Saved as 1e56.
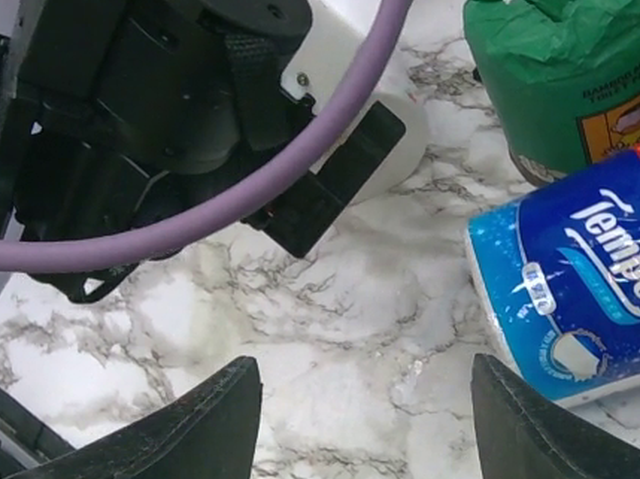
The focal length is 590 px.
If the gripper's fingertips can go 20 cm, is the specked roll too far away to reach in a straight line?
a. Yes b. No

b. No

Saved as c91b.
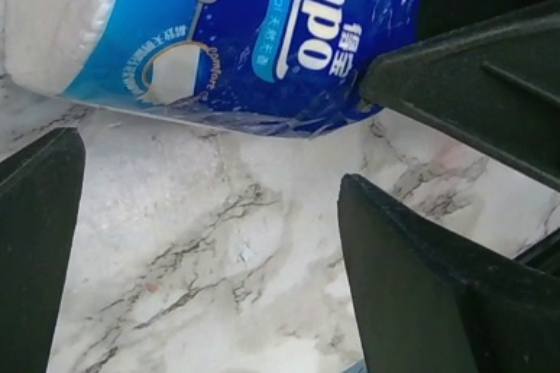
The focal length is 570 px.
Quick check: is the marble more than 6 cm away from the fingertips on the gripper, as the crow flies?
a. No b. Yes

b. Yes

